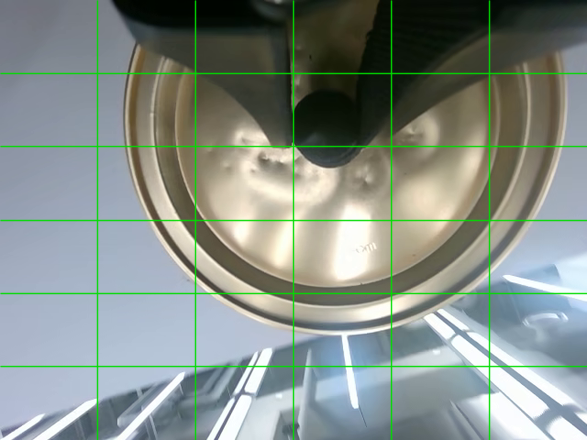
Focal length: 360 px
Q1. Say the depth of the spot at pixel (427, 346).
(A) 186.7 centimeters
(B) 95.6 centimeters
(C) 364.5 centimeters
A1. (C)

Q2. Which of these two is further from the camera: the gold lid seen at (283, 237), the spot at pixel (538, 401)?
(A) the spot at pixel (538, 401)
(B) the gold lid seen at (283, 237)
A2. (A)

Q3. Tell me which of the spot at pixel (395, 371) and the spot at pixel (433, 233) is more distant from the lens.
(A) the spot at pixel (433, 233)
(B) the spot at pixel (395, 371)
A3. (B)

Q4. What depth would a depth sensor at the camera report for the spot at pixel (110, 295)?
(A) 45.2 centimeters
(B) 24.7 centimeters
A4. (A)

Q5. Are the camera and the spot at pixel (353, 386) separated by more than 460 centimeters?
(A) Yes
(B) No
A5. (B)

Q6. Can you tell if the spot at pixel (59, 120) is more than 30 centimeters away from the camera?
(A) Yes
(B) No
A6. (A)

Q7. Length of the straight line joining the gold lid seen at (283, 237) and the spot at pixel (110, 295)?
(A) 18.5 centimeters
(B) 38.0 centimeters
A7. (B)

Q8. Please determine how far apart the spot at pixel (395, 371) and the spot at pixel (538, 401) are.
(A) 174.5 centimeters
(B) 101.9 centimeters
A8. (A)

